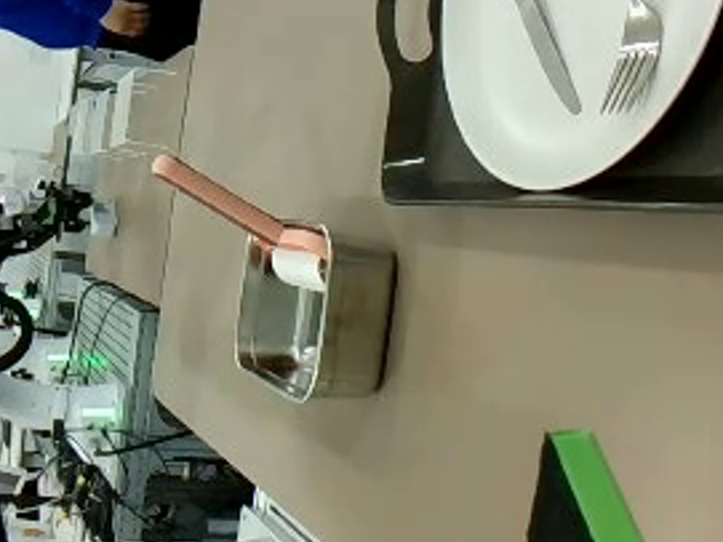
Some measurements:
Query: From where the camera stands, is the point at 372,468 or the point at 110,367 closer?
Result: The point at 372,468
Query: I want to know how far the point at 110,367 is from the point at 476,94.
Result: Approx. 80.1 in
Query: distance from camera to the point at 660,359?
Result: Approx. 17.2 in
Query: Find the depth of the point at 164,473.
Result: Approx. 90.1 in
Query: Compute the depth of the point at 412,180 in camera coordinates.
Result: Approx. 25.6 in
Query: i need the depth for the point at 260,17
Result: Approx. 40.7 in
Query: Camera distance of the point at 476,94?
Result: Approx. 22.4 in
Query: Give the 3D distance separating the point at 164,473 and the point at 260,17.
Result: Approx. 59.8 in
